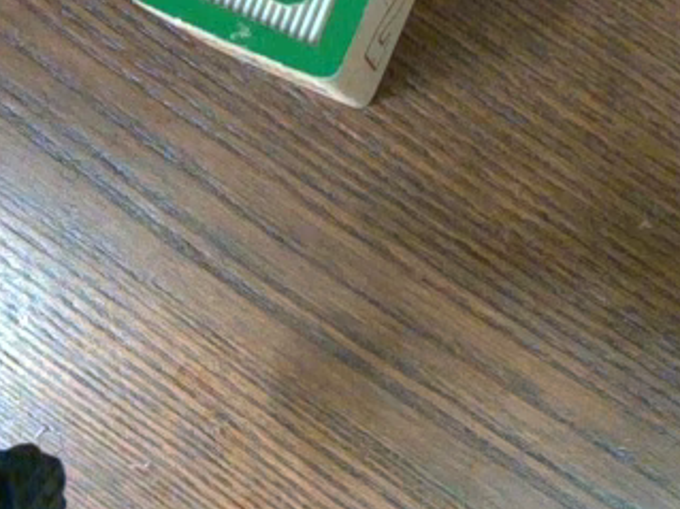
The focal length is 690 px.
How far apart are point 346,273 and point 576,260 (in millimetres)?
40

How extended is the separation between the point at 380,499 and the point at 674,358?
0.188 feet

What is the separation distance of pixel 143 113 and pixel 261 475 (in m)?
0.07

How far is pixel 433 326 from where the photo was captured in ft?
0.40

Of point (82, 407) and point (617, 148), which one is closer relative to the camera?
point (617, 148)

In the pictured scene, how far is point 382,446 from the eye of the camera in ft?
0.41

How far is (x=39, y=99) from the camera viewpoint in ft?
0.43

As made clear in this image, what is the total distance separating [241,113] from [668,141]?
0.243ft

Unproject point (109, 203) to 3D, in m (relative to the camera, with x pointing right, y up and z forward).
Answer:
(-0.042, 0.009, 0.130)

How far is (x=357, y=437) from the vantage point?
12.5 centimetres

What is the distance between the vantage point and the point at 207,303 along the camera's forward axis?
12.8 cm

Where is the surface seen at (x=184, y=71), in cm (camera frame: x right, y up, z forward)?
(-2.8, 3.3, 12.6)

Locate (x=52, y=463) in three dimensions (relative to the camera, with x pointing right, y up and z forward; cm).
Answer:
(-4.0, -2.9, 10.0)

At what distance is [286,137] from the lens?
124 millimetres

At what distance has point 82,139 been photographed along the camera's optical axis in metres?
0.13

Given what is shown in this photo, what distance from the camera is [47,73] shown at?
0.429 feet

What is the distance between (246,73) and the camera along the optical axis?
0.12 m

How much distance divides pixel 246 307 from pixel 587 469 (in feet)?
0.22

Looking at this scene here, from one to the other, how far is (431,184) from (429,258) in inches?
0.51

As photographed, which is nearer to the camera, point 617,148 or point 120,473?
point 617,148
